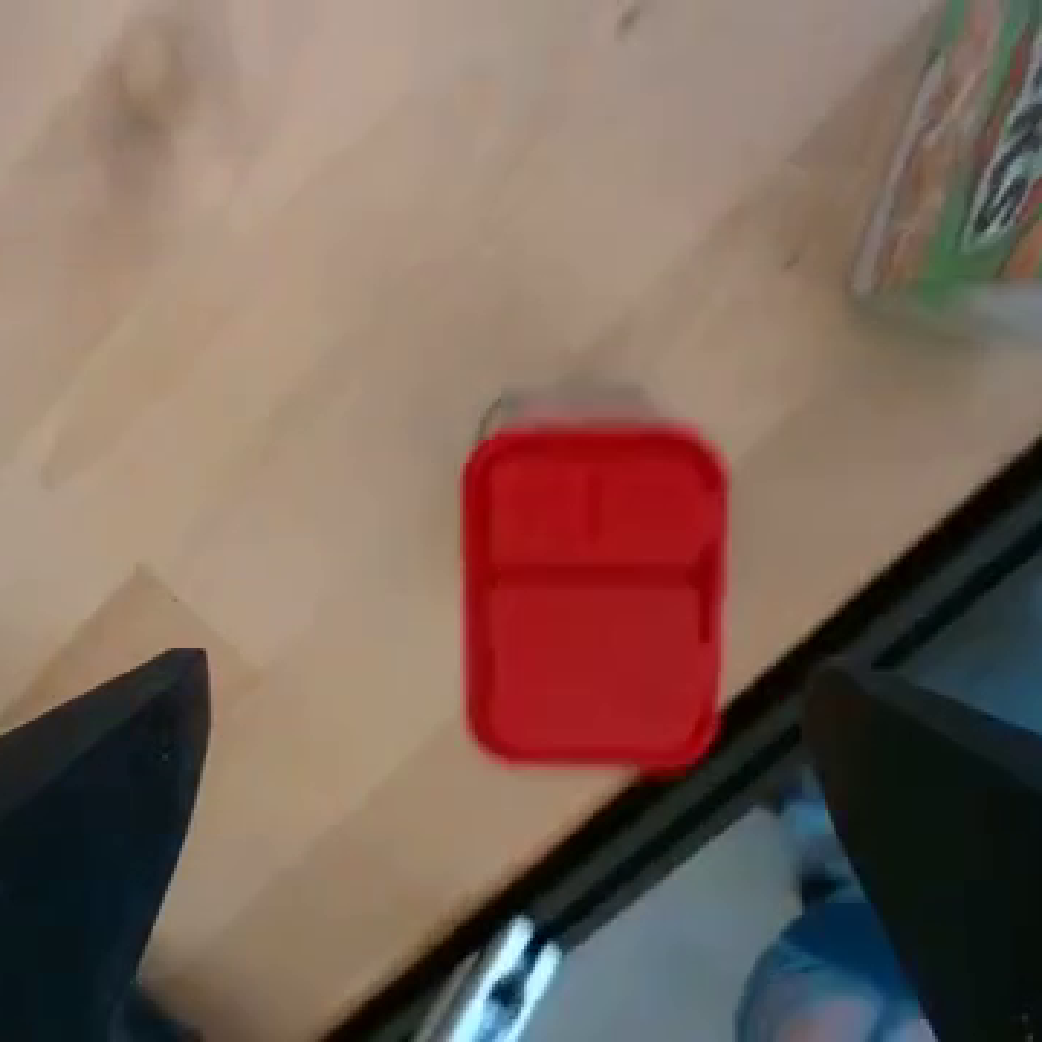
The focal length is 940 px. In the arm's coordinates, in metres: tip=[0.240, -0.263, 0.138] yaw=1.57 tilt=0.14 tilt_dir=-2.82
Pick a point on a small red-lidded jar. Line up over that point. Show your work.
Small red-lidded jar: at (597, 487)
Going straight down, the gripper lands at: (489, 559)
Gap right in the image ≈ 0.019 m
Gap up in the image ≈ 0.013 m
Image right, in the arm's axes = (cos(yaw), sin(yaw)) = (cos(1.57), sin(1.57)) = (0.001, 1.000)
Image up, in the arm's axes = (-sin(yaw), cos(yaw)) = (-1.000, 0.001)
Move = gap right * image right + gap up * image up = 0.019 * (0.001, 1.000) + 0.013 * (-1.000, 0.001) = (-0.013, 0.019) m
Target = tip + move = (0.240, -0.263) + (-0.013, 0.019) = (0.227, -0.244) m
Length of the move = sqrt((-0.013)^2 + 0.019^2) = 0.023 m
Already lined up (within 0.02 m)? 0.023 >= 0.02, so no
